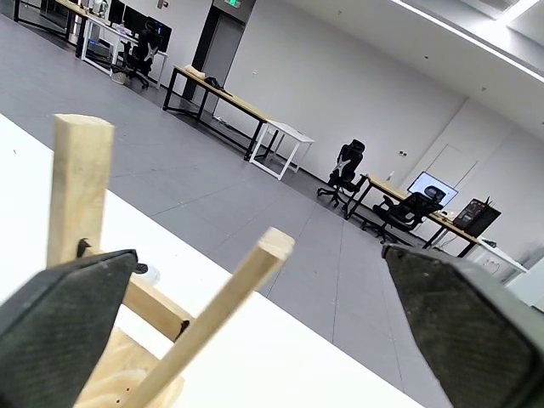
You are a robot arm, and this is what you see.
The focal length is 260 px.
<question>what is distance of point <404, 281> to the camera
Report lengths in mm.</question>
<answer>83 millimeters.</answer>
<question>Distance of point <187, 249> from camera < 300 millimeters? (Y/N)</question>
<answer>N.</answer>
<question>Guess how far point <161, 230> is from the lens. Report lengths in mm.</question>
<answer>471 millimeters.</answer>
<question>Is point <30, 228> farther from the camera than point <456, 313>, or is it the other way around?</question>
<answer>Point <30, 228>.</answer>
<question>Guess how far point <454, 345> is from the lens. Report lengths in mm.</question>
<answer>61 millimeters.</answer>
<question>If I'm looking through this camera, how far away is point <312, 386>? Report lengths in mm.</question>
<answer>353 millimeters.</answer>
